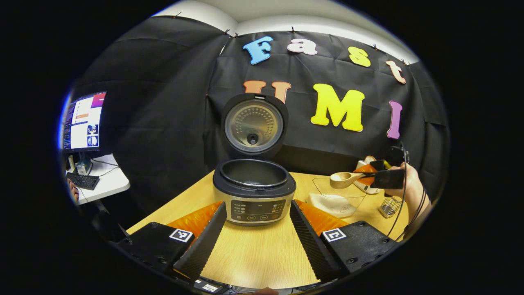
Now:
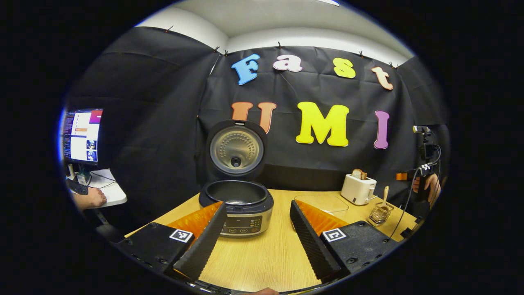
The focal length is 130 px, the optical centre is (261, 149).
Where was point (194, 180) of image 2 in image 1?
[202, 162]
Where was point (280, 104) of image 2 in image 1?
[295, 84]
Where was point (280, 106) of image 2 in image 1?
[295, 86]
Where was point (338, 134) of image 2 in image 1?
[353, 119]
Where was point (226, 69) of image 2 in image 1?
[237, 49]
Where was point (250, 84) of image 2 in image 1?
[263, 64]
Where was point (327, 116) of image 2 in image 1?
[343, 100]
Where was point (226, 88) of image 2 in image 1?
[238, 67]
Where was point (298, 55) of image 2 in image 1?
[313, 40]
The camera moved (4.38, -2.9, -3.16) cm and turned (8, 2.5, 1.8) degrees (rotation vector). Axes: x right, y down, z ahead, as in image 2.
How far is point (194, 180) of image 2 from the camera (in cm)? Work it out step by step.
Match in image 1: (202, 162)
Lens distortion: too large to triangulate
Estimated depth ≈ 86.7 cm
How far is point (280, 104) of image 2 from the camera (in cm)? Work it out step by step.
Match in image 1: (295, 84)
Lens distortion: too large to triangulate
Estimated depth ≈ 79.7 cm
